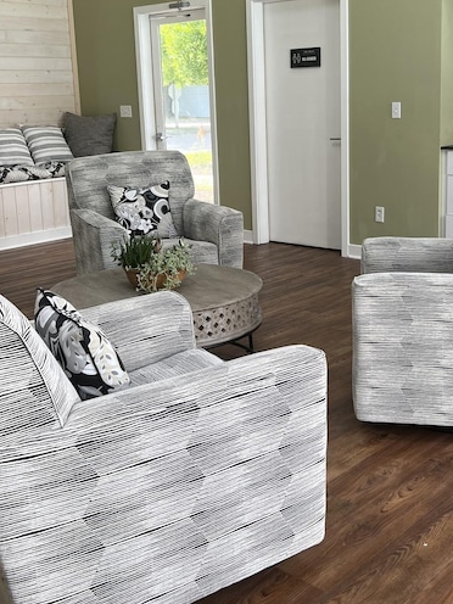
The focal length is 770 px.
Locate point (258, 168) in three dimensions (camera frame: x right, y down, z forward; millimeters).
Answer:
(269, -1115, 6399)

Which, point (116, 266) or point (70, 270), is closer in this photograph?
point (116, 266)

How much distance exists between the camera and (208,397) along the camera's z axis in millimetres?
1831

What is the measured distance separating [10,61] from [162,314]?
5.53 meters

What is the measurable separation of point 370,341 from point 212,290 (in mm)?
916

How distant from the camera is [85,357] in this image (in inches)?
76.7

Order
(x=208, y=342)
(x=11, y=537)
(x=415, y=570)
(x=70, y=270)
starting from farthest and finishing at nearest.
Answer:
(x=70, y=270)
(x=208, y=342)
(x=415, y=570)
(x=11, y=537)

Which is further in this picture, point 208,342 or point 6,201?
point 6,201

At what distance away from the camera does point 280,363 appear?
75.9 inches

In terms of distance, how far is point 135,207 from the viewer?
15.0 feet

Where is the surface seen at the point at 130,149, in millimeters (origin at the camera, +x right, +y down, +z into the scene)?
(-932, -1493, 7525)

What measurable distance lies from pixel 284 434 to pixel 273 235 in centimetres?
473

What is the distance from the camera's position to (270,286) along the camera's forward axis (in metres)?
5.12

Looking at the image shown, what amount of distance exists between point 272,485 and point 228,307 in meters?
1.47

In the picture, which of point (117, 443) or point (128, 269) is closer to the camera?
point (117, 443)

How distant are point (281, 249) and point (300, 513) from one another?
171 inches

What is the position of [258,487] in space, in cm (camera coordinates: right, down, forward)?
(8, 45, 196)

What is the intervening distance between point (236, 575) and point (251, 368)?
53 centimetres

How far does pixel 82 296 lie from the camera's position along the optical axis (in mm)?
3436

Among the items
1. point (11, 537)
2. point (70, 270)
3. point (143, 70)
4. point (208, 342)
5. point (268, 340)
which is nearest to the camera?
point (11, 537)

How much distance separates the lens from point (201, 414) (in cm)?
183

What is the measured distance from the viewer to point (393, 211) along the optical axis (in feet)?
18.1

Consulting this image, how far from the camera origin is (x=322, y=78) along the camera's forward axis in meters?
5.87
